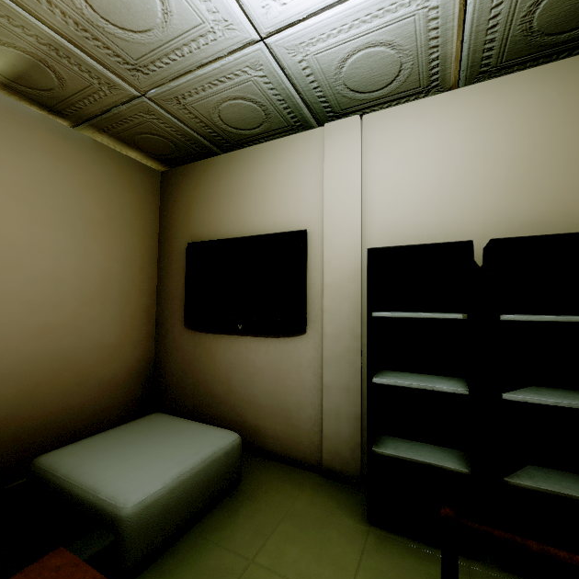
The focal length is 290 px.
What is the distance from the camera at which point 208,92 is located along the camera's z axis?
6.77 feet

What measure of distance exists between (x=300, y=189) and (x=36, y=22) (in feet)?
5.96

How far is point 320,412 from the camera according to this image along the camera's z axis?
2321mm

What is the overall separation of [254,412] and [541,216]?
251 cm

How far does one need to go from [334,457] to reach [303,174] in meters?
2.28

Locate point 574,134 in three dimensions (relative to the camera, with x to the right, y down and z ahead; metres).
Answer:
(1.66, -0.90, 1.72)

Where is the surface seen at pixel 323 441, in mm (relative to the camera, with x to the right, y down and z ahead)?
(267, 1174, 2270)

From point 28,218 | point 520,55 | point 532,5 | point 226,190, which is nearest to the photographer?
point 532,5

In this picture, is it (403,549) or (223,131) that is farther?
(223,131)

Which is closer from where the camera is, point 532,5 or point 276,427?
point 532,5

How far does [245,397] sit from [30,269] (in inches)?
78.0

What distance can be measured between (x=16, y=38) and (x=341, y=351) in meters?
2.77

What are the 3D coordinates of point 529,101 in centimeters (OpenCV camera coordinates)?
(148, -116, 183)

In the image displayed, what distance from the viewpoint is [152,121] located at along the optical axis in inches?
94.5

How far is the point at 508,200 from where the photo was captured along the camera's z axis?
185cm

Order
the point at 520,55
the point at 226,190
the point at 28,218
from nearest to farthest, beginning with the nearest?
the point at 520,55, the point at 28,218, the point at 226,190

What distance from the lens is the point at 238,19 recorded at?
5.04ft

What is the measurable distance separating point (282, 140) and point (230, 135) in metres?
0.46

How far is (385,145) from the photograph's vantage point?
7.23 ft

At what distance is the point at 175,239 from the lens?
3.15 meters

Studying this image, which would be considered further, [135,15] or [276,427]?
[276,427]

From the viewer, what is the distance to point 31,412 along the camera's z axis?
2.22 m

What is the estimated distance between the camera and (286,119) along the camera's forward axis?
7.71ft
